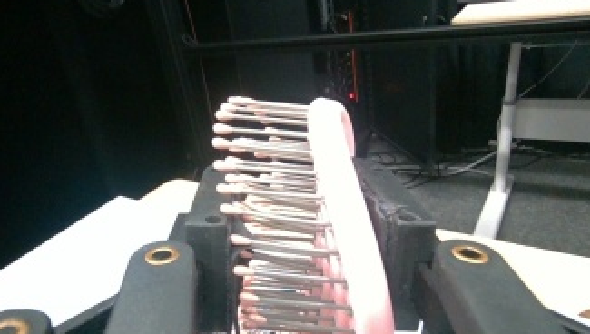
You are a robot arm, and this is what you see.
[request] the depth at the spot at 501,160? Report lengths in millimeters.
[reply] 1521
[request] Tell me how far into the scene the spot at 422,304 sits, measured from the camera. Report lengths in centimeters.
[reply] 8
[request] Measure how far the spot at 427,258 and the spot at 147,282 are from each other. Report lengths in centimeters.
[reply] 5
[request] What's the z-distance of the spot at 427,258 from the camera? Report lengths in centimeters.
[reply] 8
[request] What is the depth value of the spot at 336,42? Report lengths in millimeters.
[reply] 1036
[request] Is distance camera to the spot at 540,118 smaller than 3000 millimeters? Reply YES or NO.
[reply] YES.
